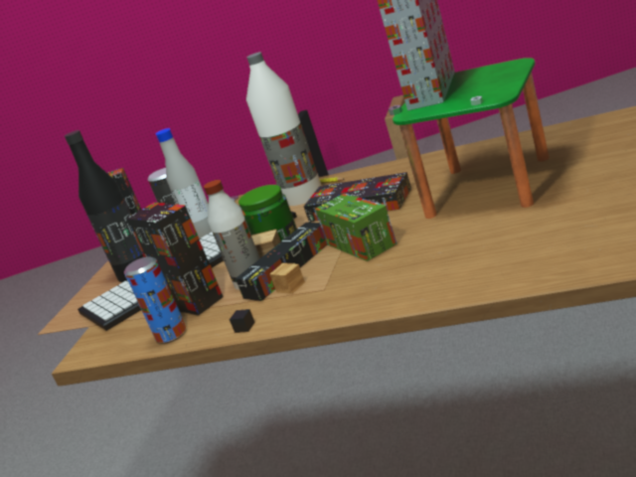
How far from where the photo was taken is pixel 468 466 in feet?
6.005

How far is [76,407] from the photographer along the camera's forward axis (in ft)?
8.699

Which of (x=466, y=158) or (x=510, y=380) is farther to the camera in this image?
(x=510, y=380)

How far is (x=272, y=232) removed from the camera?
1.403m

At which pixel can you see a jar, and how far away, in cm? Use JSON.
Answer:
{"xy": [267, 211], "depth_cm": 140.1}

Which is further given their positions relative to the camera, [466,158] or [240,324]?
[466,158]

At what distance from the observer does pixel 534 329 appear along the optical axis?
223.7 cm

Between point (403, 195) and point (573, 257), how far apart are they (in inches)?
17.01

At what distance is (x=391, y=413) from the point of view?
2.095 m

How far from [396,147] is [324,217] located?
165.1cm

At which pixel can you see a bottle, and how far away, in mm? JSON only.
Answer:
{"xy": [104, 208], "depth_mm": 1473}

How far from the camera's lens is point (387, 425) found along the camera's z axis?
2056mm

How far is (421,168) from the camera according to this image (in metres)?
1.330

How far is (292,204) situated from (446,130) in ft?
1.167

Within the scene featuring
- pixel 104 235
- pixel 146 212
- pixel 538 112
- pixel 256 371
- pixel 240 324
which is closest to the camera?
pixel 240 324

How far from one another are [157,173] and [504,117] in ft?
2.647

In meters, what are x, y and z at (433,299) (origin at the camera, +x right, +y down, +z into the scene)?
(0.164, 0.087, 1.116)

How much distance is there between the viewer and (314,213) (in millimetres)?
1507

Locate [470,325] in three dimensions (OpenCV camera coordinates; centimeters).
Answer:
(45.7, 26.1, 235.7)

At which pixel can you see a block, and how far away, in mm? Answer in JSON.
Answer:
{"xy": [241, 321], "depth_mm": 1194}
